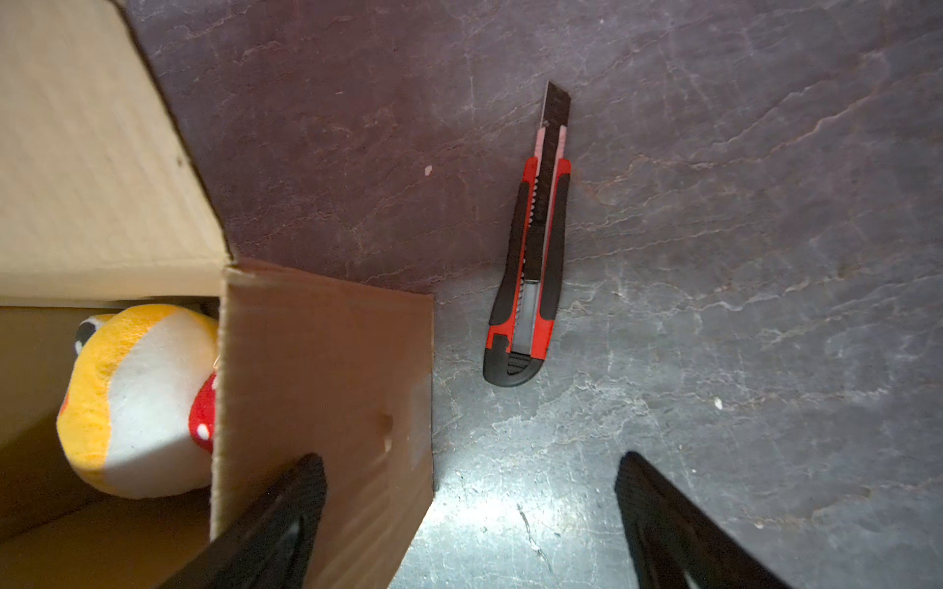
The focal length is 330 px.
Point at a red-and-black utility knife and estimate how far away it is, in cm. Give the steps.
Position in the image: (528, 291)
Endpoints: (507, 386), (570, 104)
Size in pixels = √((570 − 507)² + (386 − 104)²) = 289 px
True size ≈ 17.7 cm
Distance = focal length × true size / size in pixels = 330 × 17.7 / 289 = 20.2 cm
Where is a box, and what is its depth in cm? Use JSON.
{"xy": [113, 238], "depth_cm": 7.7}
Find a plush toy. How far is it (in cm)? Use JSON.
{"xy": [135, 420], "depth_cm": 16.9}
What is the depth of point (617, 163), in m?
0.217
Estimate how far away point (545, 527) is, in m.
0.211
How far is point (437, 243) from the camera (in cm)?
23.8
